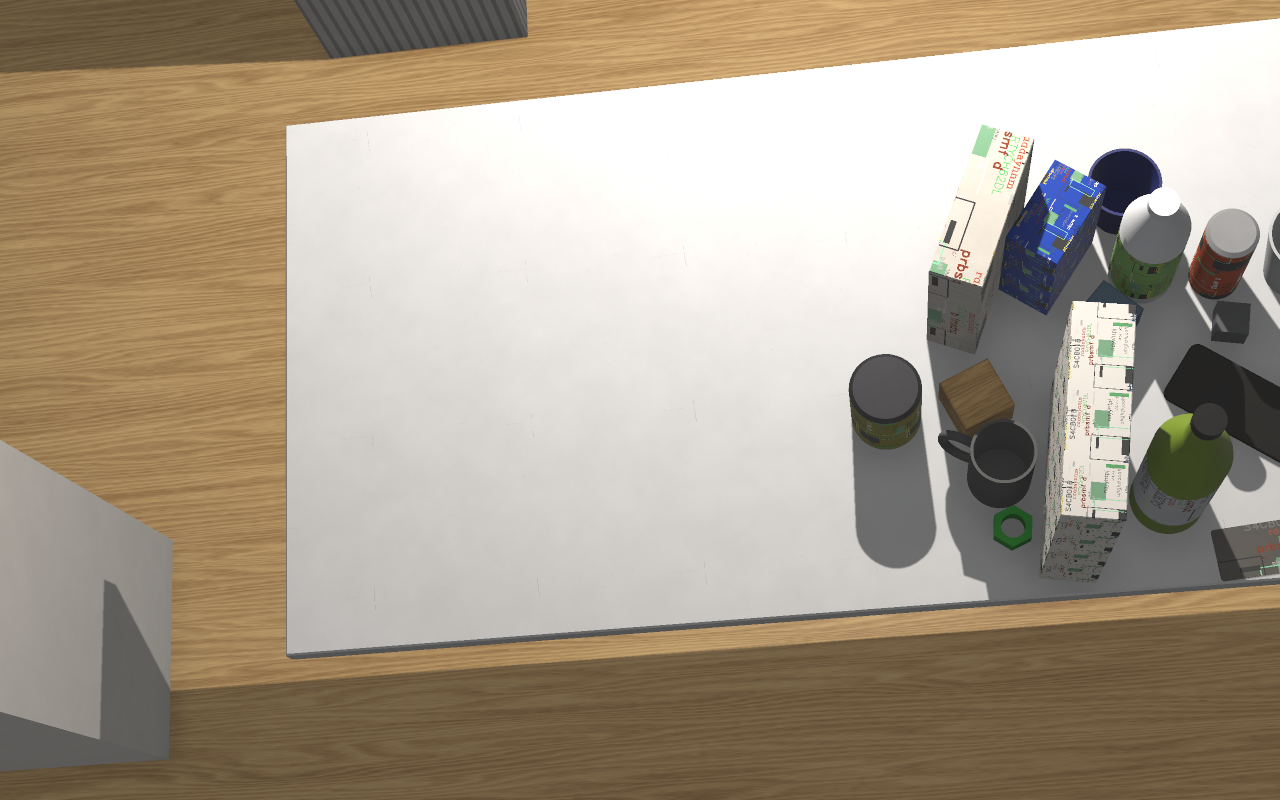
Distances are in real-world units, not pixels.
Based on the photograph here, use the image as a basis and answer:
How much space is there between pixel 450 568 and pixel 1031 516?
0.616 m

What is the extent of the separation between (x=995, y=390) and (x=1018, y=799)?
1.056 metres

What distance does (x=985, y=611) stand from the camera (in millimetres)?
2921

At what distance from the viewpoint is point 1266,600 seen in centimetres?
287.1

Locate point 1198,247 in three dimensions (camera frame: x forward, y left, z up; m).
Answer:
(1.978, -0.573, 0.157)

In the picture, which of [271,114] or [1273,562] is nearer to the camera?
[1273,562]

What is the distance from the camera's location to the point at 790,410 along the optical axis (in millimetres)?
2071

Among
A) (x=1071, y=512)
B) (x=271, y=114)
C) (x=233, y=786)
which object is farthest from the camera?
(x=271, y=114)

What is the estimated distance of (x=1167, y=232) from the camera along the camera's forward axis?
1.895m

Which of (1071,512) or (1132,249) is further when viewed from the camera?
(1132,249)

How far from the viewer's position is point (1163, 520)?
76.00 inches

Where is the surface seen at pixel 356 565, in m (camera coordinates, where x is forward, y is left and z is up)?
(2.087, 0.307, -0.179)

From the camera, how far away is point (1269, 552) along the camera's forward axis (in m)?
1.961

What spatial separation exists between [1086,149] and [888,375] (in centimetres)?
37.8

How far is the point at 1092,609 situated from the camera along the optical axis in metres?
2.901

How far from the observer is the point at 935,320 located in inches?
78.79

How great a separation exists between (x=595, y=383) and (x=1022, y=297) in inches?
18.46
